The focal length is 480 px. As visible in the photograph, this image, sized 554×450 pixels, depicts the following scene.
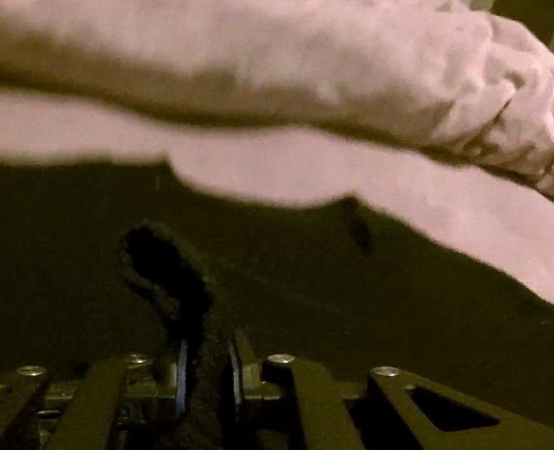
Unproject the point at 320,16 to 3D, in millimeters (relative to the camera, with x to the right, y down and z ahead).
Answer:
(47, -197, 433)

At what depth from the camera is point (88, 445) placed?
0.066 meters

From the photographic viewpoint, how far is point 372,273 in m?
0.315

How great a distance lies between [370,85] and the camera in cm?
45.2

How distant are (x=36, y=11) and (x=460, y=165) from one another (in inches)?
18.41

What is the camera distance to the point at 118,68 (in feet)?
1.187

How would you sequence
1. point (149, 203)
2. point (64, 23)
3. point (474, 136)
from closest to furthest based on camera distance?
point (149, 203)
point (64, 23)
point (474, 136)

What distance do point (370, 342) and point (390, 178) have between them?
219 mm

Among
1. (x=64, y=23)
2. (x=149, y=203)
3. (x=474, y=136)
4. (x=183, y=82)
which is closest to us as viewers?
(x=149, y=203)

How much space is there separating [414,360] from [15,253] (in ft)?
0.729

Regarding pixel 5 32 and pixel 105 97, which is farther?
pixel 105 97

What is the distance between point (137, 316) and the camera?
0.217 meters

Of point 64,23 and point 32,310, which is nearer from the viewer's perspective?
point 32,310

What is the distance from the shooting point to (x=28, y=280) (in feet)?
0.673

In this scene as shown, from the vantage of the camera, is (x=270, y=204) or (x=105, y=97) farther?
(x=105, y=97)

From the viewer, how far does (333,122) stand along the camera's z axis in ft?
1.543

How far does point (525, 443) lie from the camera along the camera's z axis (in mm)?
68

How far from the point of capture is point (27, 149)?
0.994ft

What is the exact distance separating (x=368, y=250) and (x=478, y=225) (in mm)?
174

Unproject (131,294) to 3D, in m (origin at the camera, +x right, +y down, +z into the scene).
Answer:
(-0.069, 0.034, 0.225)

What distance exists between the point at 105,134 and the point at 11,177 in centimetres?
11.0

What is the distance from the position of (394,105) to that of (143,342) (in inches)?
14.29

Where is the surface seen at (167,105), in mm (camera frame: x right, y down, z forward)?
(-93, -103, 400)
